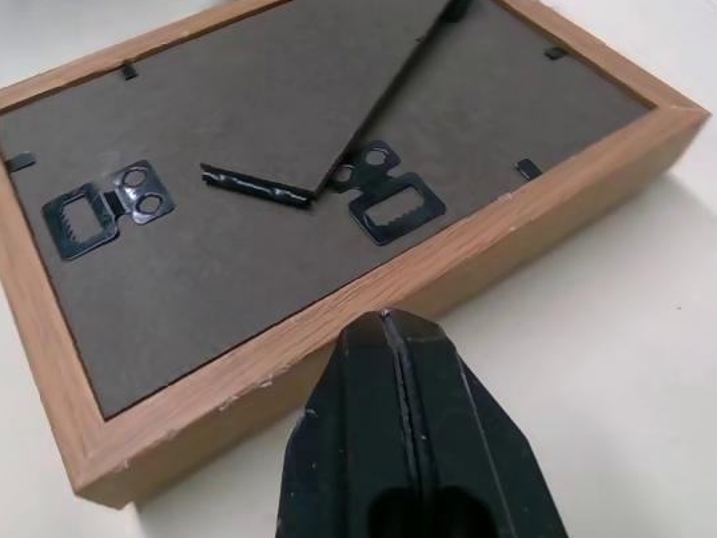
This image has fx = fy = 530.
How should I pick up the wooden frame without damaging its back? Grip it by its wooden edge and avoid pulling on the metal hangers or the backing board.
please estimate depth for the fold-out stand at (354, 51)
Tell me briefly. Depth: 17.5 cm.
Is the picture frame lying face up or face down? It is lying face down, with its back showing.
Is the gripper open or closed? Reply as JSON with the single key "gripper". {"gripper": "closed"}
